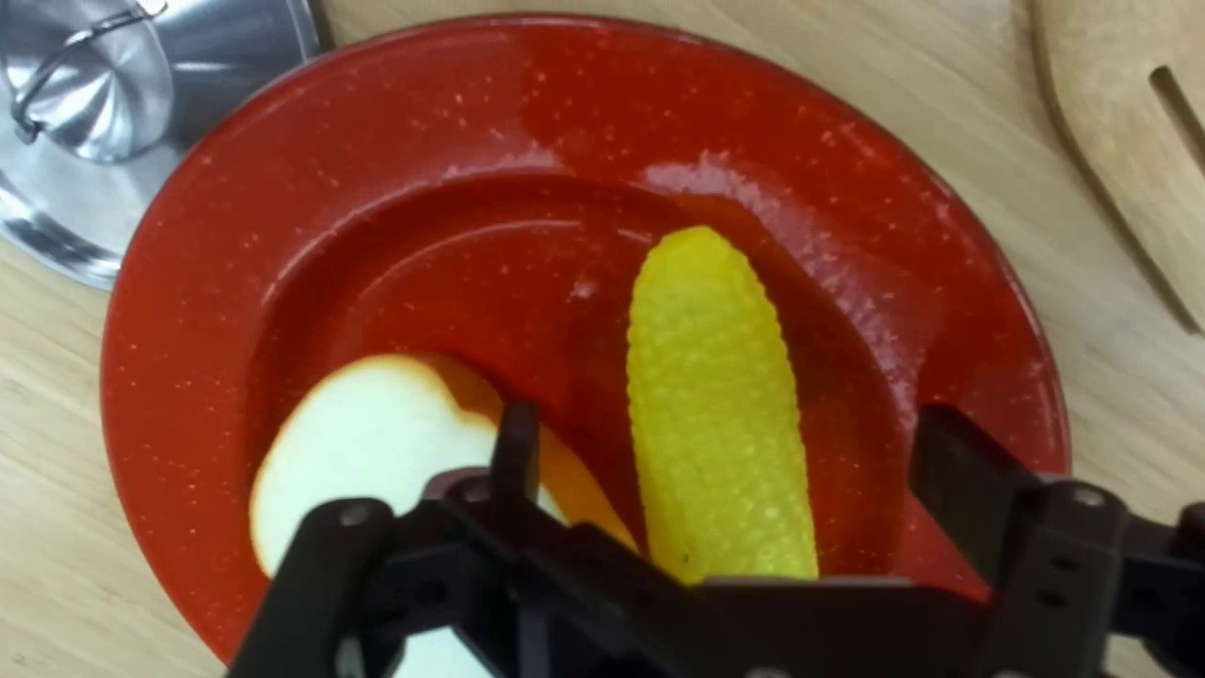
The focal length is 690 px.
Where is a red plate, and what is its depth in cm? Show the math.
Pixel: (428, 201)
Opposite edges: (103, 360), (1014, 278)
Size in the image = sqrt((1014 - 103)^2 + (360 - 278)^2) = 915 px
Actual size: about 23.5 cm
Depth = focal length * actual size / size in the image = 690 * 23.5 / 915 = 17.7 cm
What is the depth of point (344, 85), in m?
0.154
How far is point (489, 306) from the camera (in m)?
0.188
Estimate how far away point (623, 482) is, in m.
0.204
